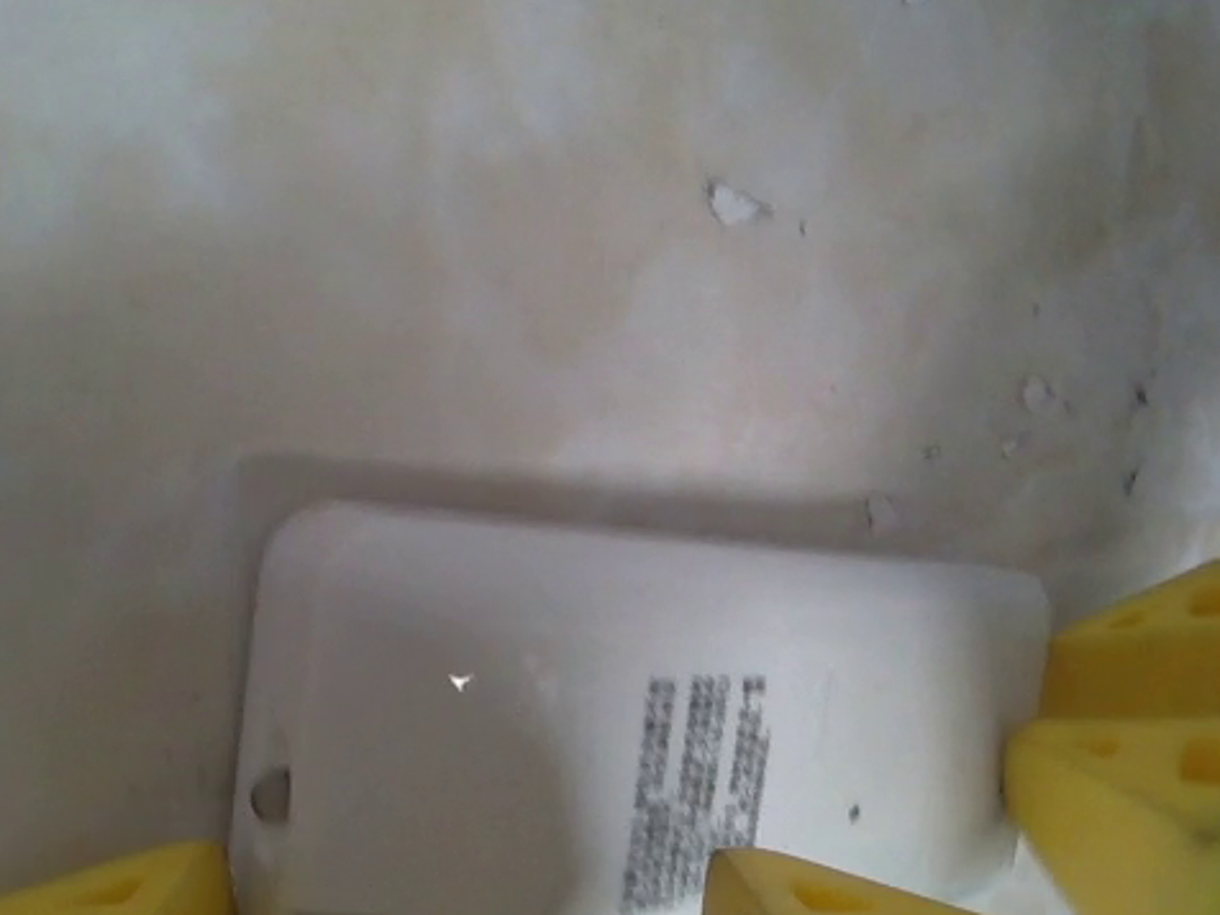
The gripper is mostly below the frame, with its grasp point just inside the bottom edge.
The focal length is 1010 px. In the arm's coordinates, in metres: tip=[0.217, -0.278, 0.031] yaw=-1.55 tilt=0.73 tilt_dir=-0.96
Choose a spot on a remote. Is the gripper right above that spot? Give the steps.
Remote: at (529, 752)
Spot straight below the gripper: (470, 894)
Error right in the image ≈ 0.005 m
Error up in the image ≈ 0.013 m
Image right, in the arm's axes = (cos(yaw), sin(yaw)) = (cos(-1.55), sin(-1.55)) = (0.021, -1.000)
Image up, in the arm's axes = (-sin(yaw), cos(yaw)) = (1.000, 0.021)
Move = error right × image right + error up × image up = 0.005 × (0.021, -1.000) + 0.013 × (1.000, 0.021) = (0.013, -0.005) m
Target = tip + move = (0.217, -0.278) + (0.013, -0.005) = (0.230, -0.283) m
Distance to move = √(0.013² + (-0.005)²) = 0.014 m
Lined up (within 0.02 m)? 0.014 < 0.02, so yes
